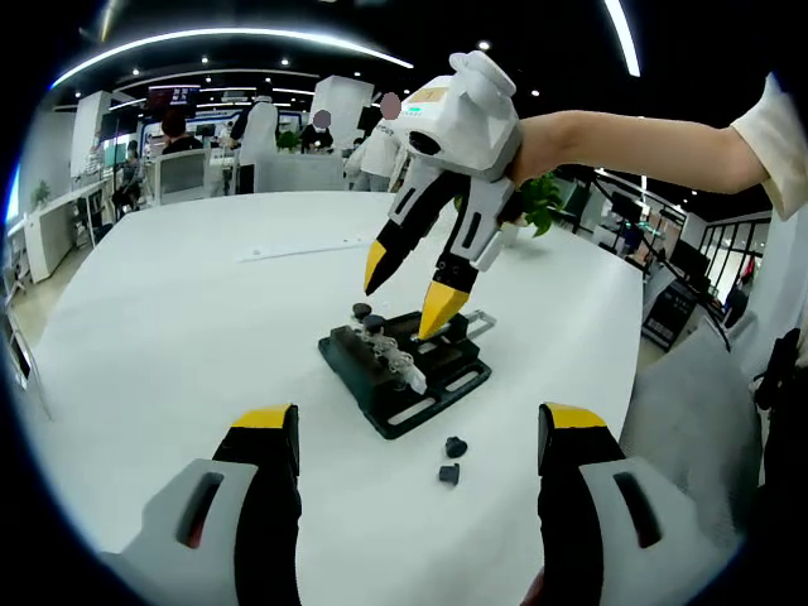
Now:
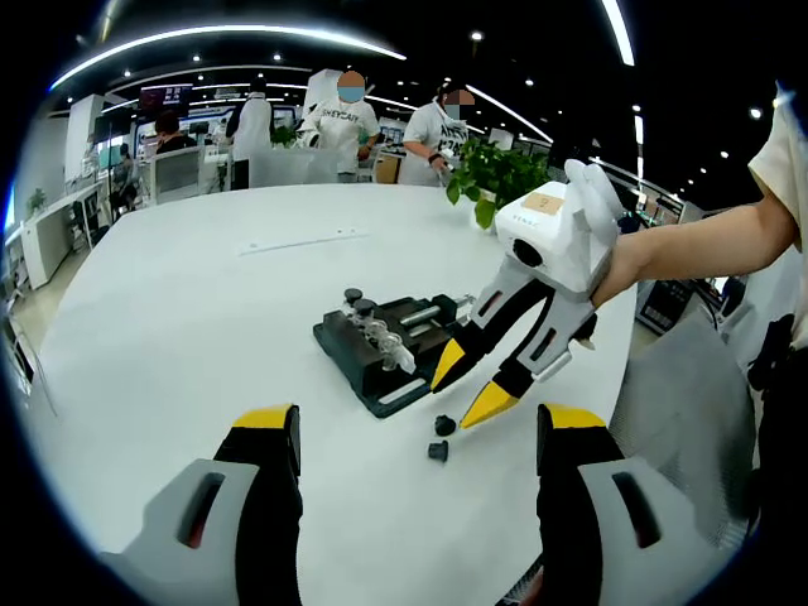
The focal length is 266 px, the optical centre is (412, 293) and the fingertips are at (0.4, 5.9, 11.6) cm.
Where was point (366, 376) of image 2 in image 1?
[375, 397]
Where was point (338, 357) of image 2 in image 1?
[346, 375]
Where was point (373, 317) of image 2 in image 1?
[382, 334]
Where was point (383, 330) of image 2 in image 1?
[393, 348]
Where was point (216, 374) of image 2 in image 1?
[216, 384]
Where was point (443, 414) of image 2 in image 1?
[454, 436]
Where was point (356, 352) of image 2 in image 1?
[365, 371]
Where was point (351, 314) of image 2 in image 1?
[359, 330]
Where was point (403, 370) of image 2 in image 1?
[413, 390]
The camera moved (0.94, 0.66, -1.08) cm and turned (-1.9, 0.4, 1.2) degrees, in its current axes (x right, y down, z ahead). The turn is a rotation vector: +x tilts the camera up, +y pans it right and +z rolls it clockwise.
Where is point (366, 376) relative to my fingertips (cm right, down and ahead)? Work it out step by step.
Match in image 1: (375, 397)
Lens distortion: too large to triangulate
Estimated depth ≈ 21.8 cm
Right of the camera ≈ -4.0 cm
Down from the camera ≈ 7.2 cm
From the fingertips = (right, down, depth) - fingertips = (-4.0, 7.2, 21.8) - (0.4, 5.9, 11.6) = (-4.4, 1.3, 10.2) cm
Would the fingertips close on that exact spot? no
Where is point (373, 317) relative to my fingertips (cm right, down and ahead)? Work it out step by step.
Match in image 1: (382, 334)
Lens distortion: small
Without the rotation = (382, 334) rotated by (1.9, -0.4, -1.2) degrees = (381, 326)
Shift in y = 326 - 317 = 9 px, too small to triangulate
Estimated depth ≈ 26.3 cm
Right of the camera = (x - centre x) * depth / focal length = (373 - 412) * 26.3 / 266 = -3.9 cm
Down from the camera = (y - centre y) * depth / focal length = (317 - 293) * 26.3 / 266 = 2.4 cm
From the fingertips = (right, down, depth) - fingertips = (-3.9, 2.4, 26.3) - (0.4, 5.9, 11.6) = (-4.3, -3.5, 14.7) cm
Would the fingertips close on that exact spot? no
